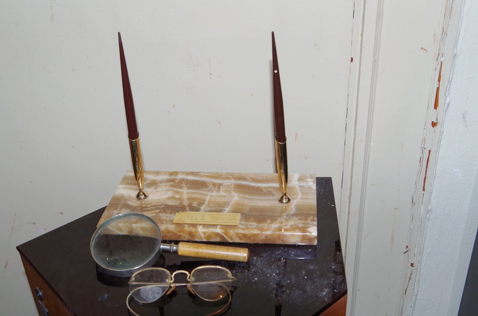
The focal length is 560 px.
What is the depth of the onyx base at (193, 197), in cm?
68.9
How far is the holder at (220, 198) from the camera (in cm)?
68.9
